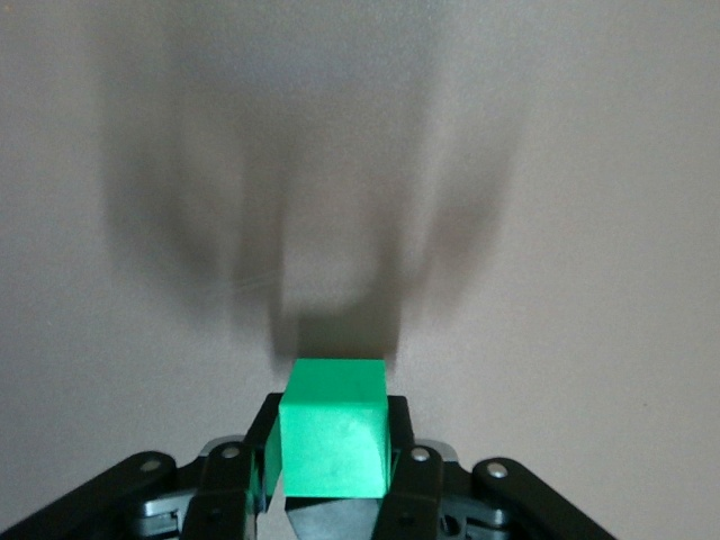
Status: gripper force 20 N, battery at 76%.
Question: Is point [455, 371] more in the foreground than the green cube at [334, 438]?
Answer: No.

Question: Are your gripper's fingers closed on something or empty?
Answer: They are closed around a block.

Question: Say the depth of point [403, 74]. Roughly is fine. Write numbers in words.
Answer: Fourteen centimetres.

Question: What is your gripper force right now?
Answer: The gripper force is 20 N.

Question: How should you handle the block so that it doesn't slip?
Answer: Keep a steady, even grip on two opposite sides of it.

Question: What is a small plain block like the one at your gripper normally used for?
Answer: Stacking, building or sorting

